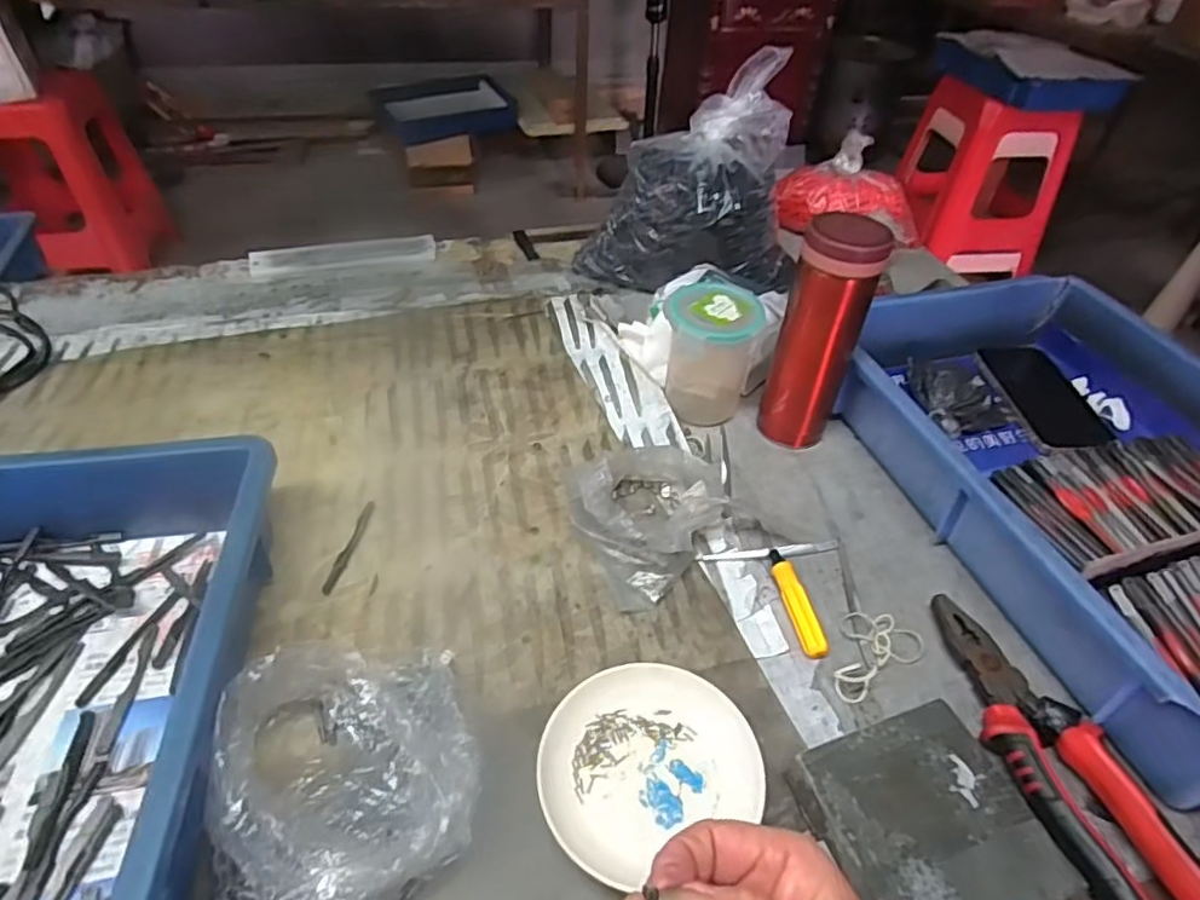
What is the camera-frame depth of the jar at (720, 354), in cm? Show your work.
Edges: (713, 281), (713, 426)
Physical size parallel to the image plane ≈ 12.4 cm
Size in the image = 426 - 281 = 145 px
Focal length ≈ 700 px
Depth = focal length × physical size / size in the image = 700 × 12.4 / 145 = 59.9 cm
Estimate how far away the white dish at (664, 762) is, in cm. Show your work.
Edges: (535, 777), (766, 777)
Physical size parallel to the image plane ≈ 12.8 cm
Size in the image = 766 - 535 = 231 px
Depth = focal length × physical size / size in the image = 700 × 12.8 / 231 = 38.8 cm
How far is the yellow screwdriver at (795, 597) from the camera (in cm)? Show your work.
Edges: (775, 548), (821, 658)
Physical size parallel to the image plane ≈ 8.2 cm
Size in the image = √((821 - 775)² + (658 - 548)²) = 119 px
Depth = focal length × physical size / size in the image = 700 × 8.2 / 119 = 48.2 cm
